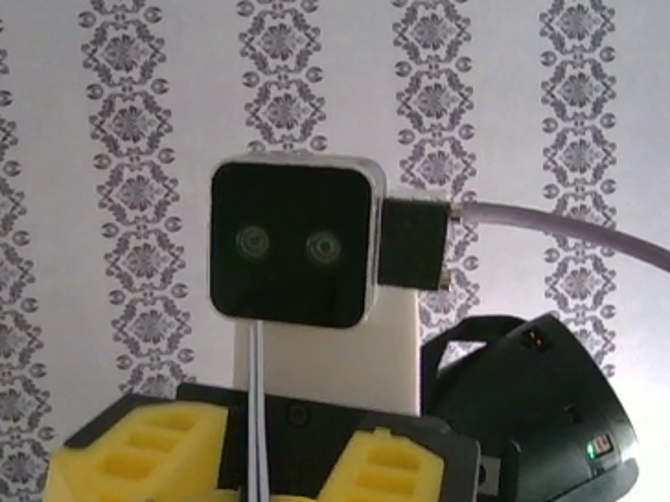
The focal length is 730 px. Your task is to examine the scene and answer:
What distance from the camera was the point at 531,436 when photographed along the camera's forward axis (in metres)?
0.248

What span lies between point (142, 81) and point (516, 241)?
1.215 ft

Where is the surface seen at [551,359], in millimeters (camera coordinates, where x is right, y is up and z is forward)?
(73, -37, 257)

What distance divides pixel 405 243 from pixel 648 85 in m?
0.601

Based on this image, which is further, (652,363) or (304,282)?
(652,363)

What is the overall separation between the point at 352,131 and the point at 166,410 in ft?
1.706

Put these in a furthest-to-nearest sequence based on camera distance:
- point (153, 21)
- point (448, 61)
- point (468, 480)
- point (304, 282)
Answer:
point (448, 61) > point (153, 21) > point (304, 282) > point (468, 480)

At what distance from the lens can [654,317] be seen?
0.740 meters

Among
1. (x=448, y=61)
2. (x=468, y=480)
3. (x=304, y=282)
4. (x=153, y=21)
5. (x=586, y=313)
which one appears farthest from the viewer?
(x=586, y=313)

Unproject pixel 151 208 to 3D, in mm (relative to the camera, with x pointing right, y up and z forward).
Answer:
(-162, 37, 627)

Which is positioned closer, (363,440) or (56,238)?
(363,440)

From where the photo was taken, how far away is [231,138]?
0.634 meters

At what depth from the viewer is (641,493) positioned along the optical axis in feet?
2.520

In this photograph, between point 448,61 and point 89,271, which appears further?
point 448,61

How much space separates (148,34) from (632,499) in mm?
656

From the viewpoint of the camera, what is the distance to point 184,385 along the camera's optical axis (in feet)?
0.618

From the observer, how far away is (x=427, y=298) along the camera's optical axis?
0.689 m

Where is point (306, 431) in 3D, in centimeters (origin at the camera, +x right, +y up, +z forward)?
(-0.7, -4.5, 17.8)

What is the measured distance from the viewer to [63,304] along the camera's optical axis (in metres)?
0.620

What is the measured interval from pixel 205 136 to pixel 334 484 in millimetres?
531

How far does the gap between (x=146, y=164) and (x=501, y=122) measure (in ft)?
1.057

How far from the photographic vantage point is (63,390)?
62.8 centimetres

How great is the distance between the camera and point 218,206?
0.598 feet
